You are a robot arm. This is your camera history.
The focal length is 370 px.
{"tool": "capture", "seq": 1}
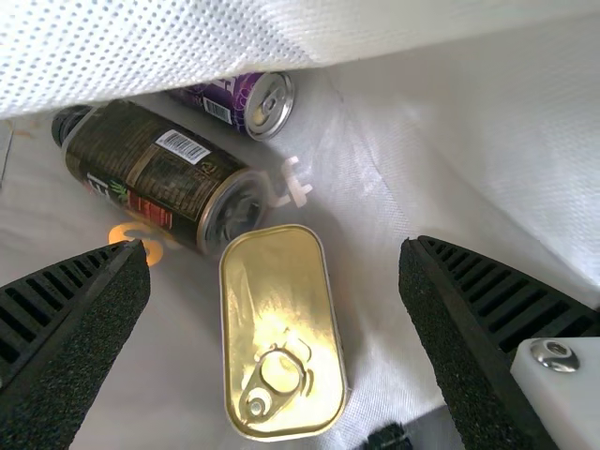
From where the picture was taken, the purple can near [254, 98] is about 10 in away.
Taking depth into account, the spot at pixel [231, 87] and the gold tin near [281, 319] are 6 in apart.
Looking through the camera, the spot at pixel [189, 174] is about 8 in away.
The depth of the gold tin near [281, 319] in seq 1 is 7 in.
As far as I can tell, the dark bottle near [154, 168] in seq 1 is 9 in from the camera.
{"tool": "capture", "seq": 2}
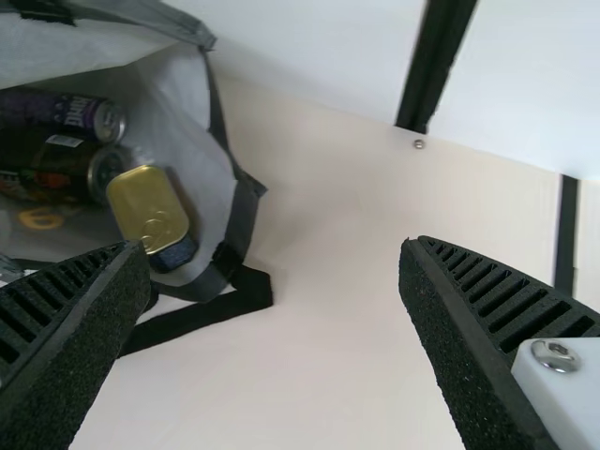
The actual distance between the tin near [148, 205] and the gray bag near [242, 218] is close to 4 in.
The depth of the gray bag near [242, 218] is 13 in.
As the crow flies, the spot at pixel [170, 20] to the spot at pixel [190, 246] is 8 in.
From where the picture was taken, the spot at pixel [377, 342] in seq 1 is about 8 in away.
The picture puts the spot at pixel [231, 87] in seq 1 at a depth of 10 in.
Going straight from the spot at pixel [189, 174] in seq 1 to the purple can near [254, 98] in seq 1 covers 3 in.
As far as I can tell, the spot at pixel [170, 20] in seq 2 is 9 in from the camera.
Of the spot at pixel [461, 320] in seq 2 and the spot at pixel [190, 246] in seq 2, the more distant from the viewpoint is the spot at pixel [190, 246] in seq 2.
